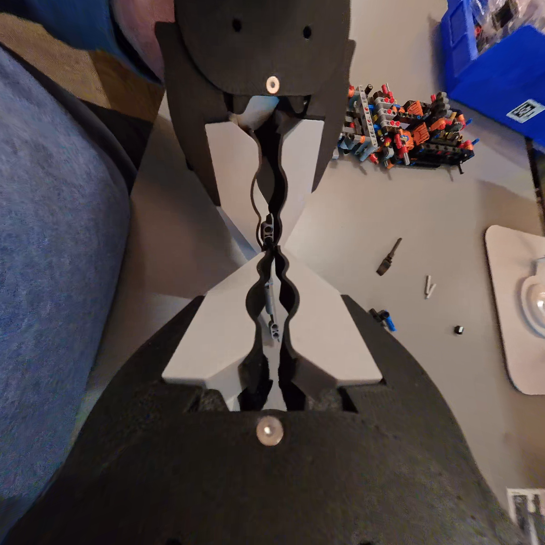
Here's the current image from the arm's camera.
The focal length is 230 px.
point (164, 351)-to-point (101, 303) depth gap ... 7.8 centimeters
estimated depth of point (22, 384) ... 9.6 centimeters
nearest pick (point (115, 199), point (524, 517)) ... point (115, 199)
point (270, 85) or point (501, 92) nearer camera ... point (270, 85)
